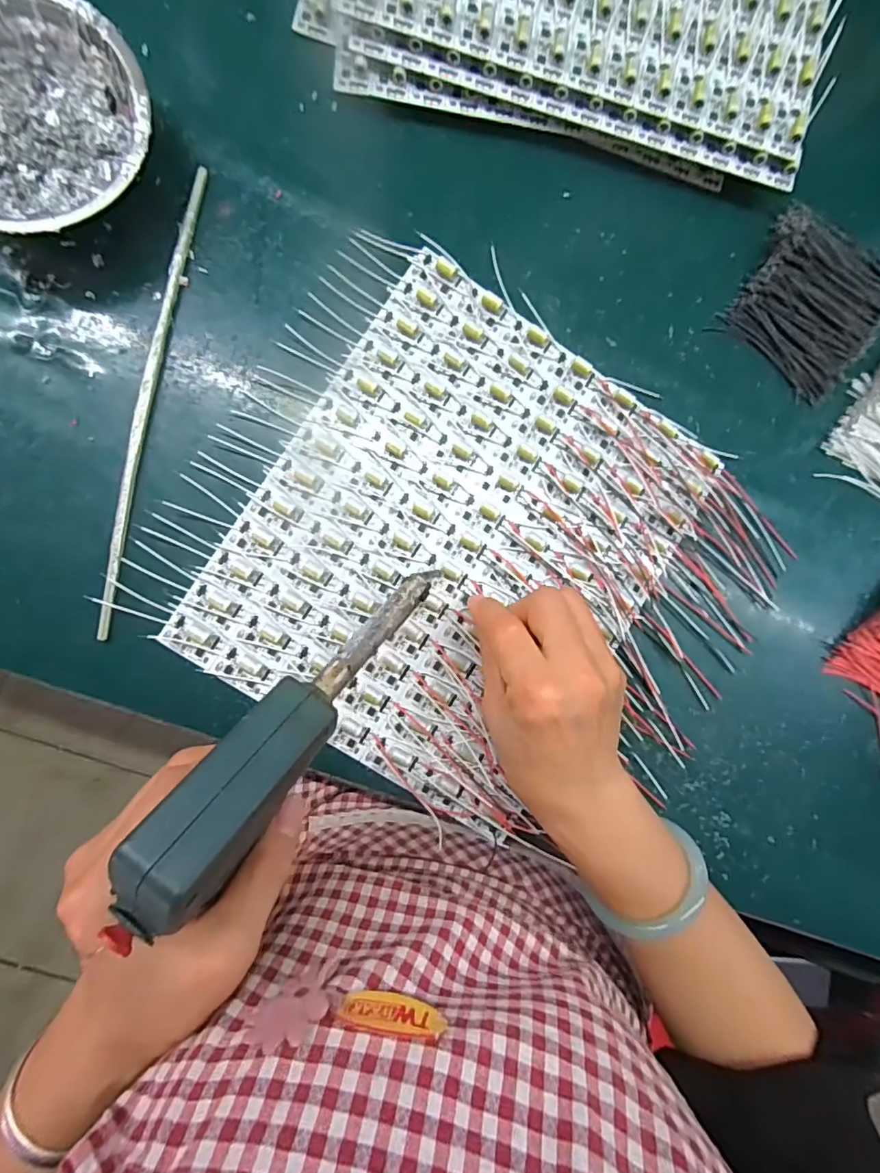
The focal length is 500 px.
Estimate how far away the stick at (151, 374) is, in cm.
28.9
